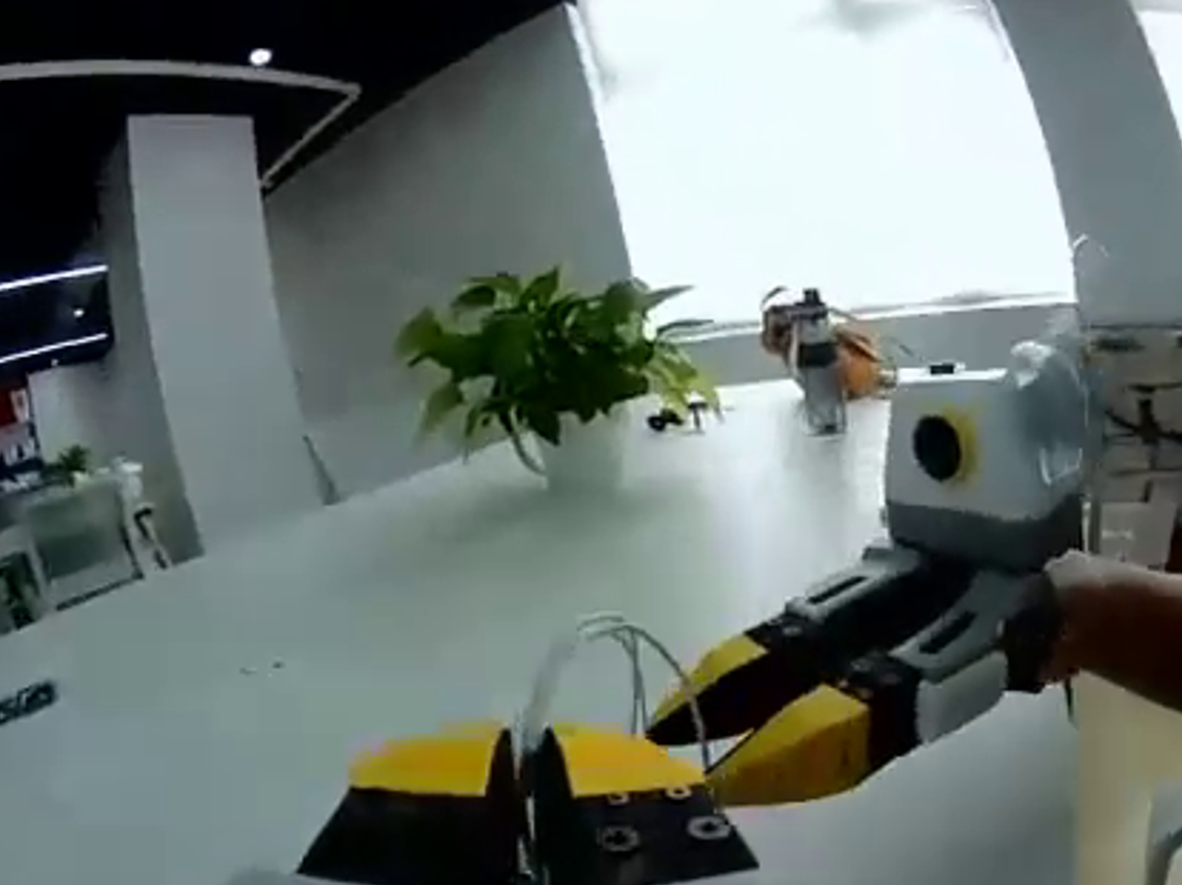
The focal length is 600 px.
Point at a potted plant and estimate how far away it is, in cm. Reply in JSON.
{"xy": [546, 352], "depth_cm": 82.3}
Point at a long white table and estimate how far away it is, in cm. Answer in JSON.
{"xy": [144, 729], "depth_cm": 40.2}
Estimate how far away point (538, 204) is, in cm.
250.4
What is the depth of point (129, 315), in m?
2.356
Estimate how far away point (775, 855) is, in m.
0.209
